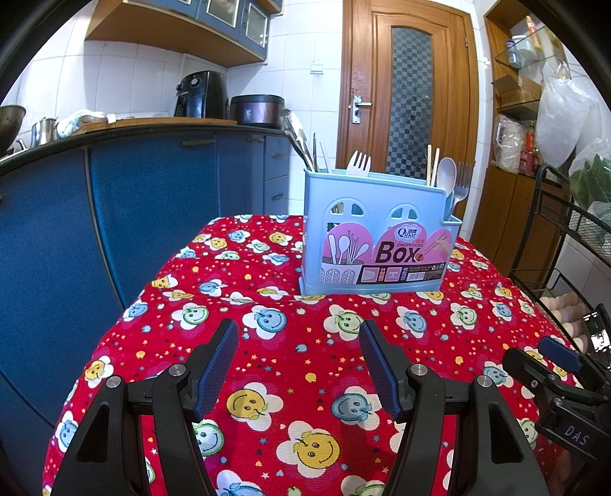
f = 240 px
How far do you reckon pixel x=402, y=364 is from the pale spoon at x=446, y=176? 276 millimetres
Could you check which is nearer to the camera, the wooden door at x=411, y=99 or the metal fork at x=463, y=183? the metal fork
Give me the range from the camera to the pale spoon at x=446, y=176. 252 millimetres
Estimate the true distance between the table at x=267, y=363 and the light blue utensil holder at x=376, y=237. 153 millimetres
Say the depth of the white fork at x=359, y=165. 253 millimetres
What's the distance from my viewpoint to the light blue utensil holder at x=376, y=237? 223 millimetres
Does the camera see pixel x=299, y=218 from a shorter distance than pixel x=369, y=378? no
